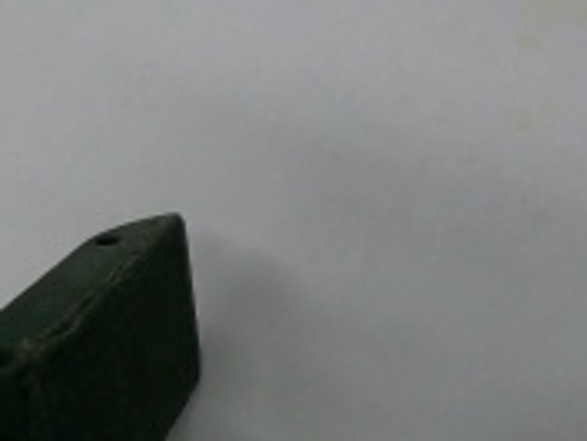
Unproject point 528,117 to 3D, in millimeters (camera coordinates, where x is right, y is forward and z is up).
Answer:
(39, 116, 17)

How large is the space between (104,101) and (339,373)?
2.48 inches

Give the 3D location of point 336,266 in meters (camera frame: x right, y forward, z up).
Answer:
(0.007, 0.109, -0.007)

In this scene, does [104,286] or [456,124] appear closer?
[104,286]

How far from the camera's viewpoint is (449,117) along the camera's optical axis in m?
0.119

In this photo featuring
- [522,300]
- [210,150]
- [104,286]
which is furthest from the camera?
[210,150]

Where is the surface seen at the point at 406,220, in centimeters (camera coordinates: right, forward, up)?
(1.8, 11.1, 0.0)

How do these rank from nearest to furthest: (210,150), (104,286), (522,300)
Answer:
1. (104,286)
2. (522,300)
3. (210,150)

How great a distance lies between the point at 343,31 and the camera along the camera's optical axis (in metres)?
0.130

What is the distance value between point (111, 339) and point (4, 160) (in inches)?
2.50

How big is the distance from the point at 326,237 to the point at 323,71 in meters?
0.032

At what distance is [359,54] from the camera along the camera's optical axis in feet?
0.417

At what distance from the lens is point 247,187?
0.388ft

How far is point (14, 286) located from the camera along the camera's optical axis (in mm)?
116

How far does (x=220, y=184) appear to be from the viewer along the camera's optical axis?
0.119 meters

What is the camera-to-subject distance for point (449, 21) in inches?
5.04

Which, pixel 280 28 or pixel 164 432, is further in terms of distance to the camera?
pixel 280 28

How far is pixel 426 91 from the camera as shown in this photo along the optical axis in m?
0.122

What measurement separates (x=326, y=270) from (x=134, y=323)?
3.7 centimetres

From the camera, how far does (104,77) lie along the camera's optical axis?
13.3 cm

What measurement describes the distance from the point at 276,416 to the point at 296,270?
22mm

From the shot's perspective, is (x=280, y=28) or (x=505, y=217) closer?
(x=505, y=217)

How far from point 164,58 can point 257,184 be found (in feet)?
0.104
